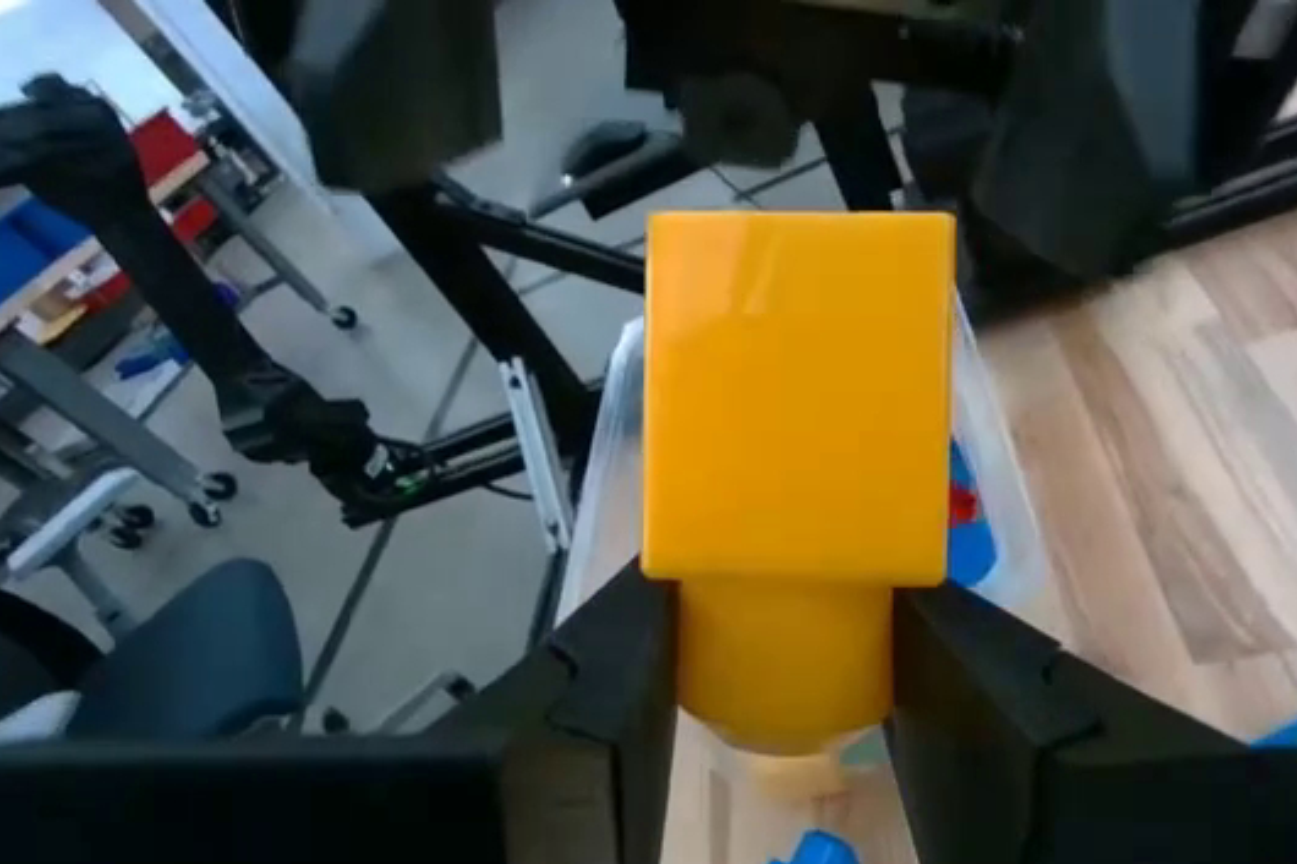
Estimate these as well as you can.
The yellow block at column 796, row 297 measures 0.03 m across.
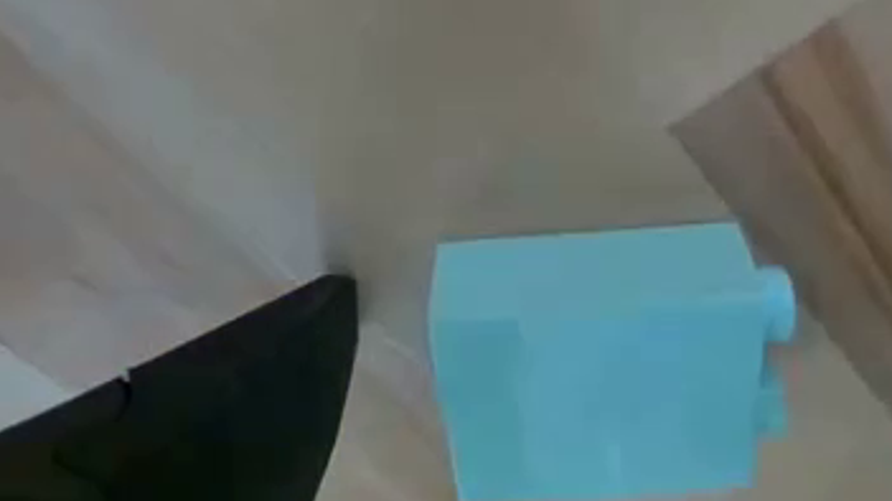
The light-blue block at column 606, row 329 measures 0.04 m across.
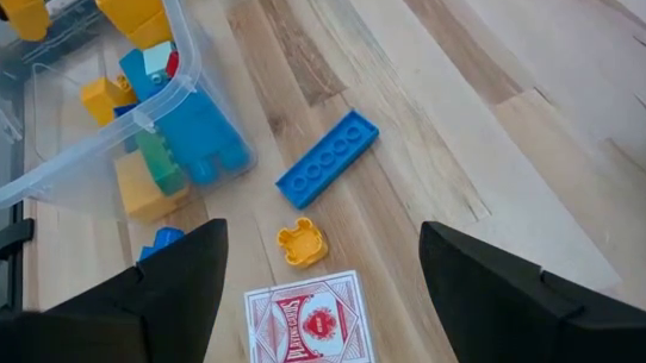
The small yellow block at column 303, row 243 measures 0.03 m across.
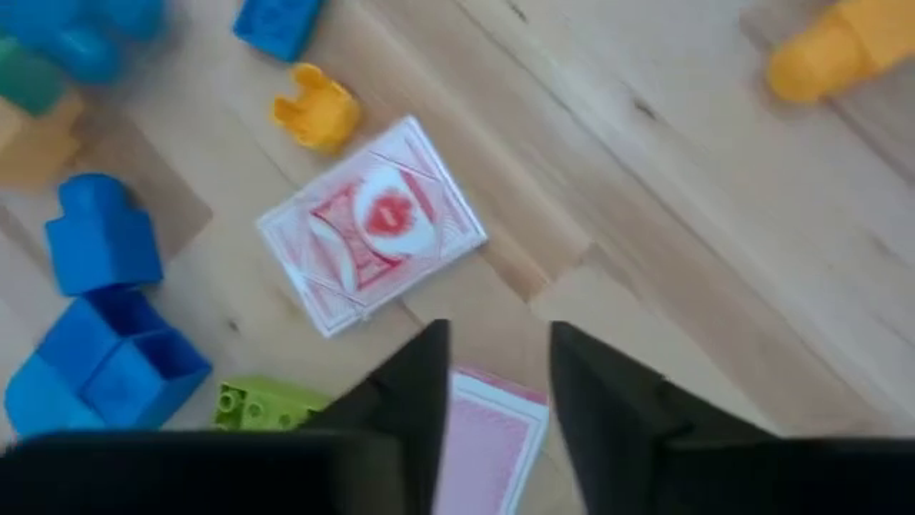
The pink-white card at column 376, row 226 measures 0.09 m across.
